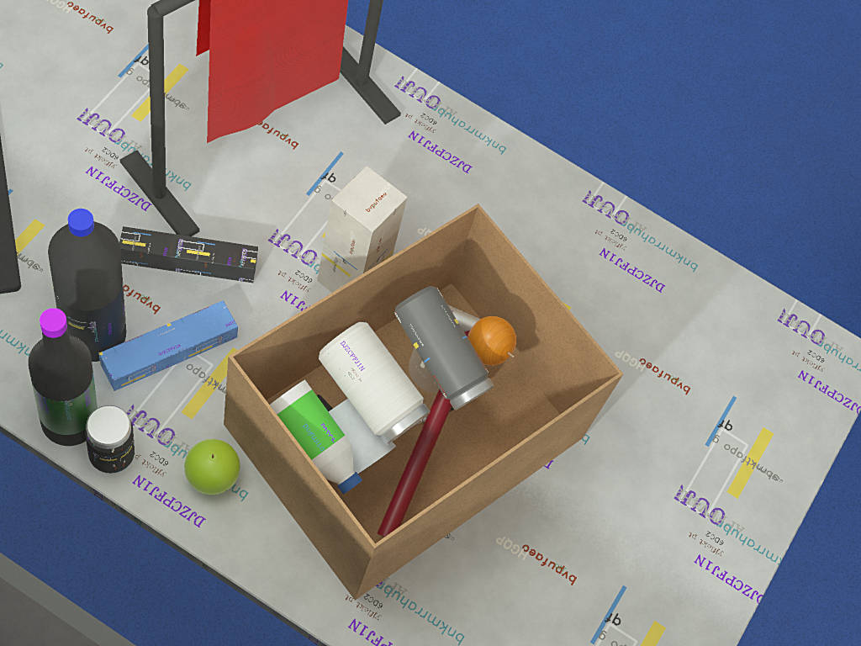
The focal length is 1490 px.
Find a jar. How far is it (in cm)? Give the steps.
Location: (443, 346)
Edge pixels: (412, 295), (474, 398)
Size in pixels = √((474 − 412)² + (398 − 295)²) = 120 px
Physical size ≈ 15.2 cm
Distance = focal length × physical size ÷ size in pixels = 1490 × 15.2 ÷ 120 = 188.7 cm
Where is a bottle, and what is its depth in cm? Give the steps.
Location: (61, 381)
Edge pixels: (32, 382), (93, 371)
Size in pixels = √((93 − 32)² + (382 − 371)²) = 62 px
Physical size ≈ 7.3 cm
Distance = focal length × physical size ÷ size in pixels = 1490 × 7.3 ÷ 62 = 175.4 cm
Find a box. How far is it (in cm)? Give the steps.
Location: (168, 345)
Edge pixels: (105, 372), (232, 318)
Size in pixels = √((232 − 105)² + (372 − 318)²) = 138 px
Physical size ≈ 18.7 cm
Distance = focal length × physical size ÷ size in pixels = 1490 × 18.7 ÷ 138 = 201.9 cm
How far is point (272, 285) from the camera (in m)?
2.130
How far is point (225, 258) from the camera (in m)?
2.090
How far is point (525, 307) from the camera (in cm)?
202.0
